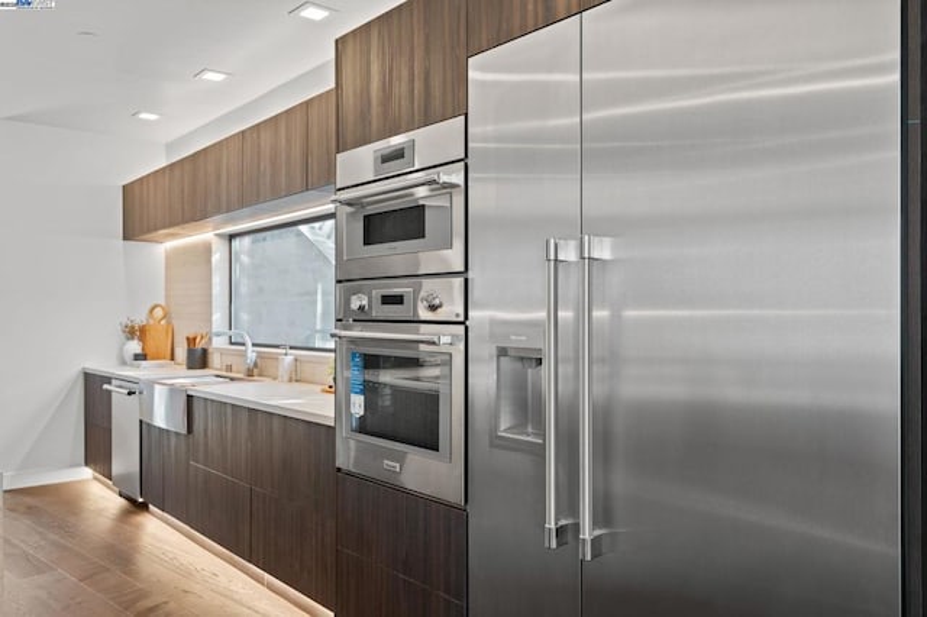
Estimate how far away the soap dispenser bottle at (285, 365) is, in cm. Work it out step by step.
Edges: (287, 345), (285, 382)
True span ≈ 21.9 cm
Span in the image = √((287 − 285)² + (382 − 345)²) = 37 px
Focal length ≈ 700 px
Depth = focal length × true span / span in the image = 700 × 21.9 / 37 = 414.3 cm
